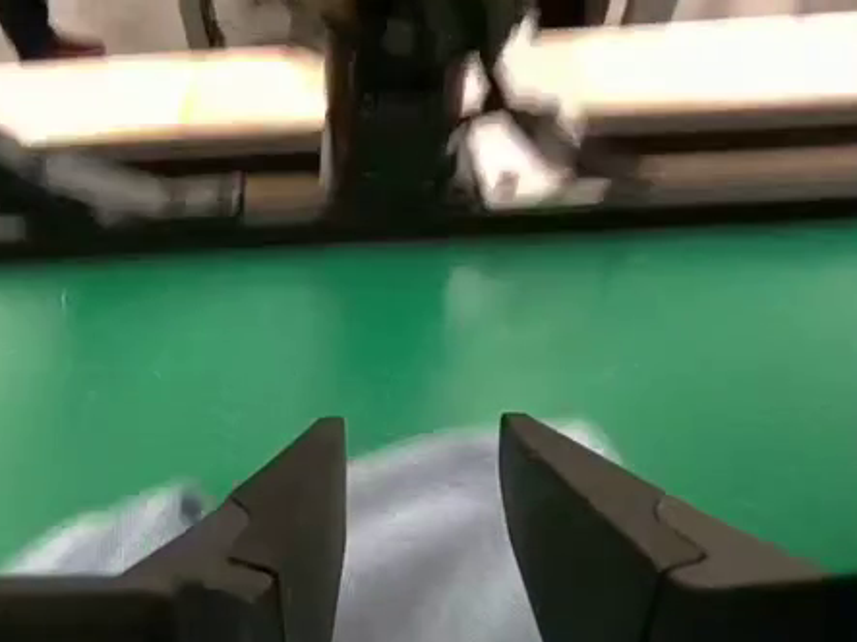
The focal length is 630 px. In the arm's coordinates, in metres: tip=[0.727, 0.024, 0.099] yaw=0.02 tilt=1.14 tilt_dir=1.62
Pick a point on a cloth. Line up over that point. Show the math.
Cloth: pixel (436, 627)
Spot straight below the gripper: (411, 632)
Offset right in the picture ~ 0.006 m
Offset up in the picture ~ 0.001 m
Picture right, in the arm's axes = (cos(yaw), sin(yaw)) = (cos(0.02), sin(0.02)) = (1.000, 0.020)
Picture up, in the arm's axes = (-sin(yaw), cos(yaw)) = (-0.020, 1.000)
Move = offset right * picture right + offset up * picture up = 0.006 * (1.000, 0.020) + 0.001 * (-0.020, 1.000) = (0.006, 0.001) m
New position = tip + move = (0.727, 0.024) + (0.006, 0.001) = (0.733, 0.025) m
Distance to move = sqrt(0.006**2 + 0.001**2) = 0.006 m
Lined up before moving (within 0.02 m)? 0.006 < 0.02, so yes
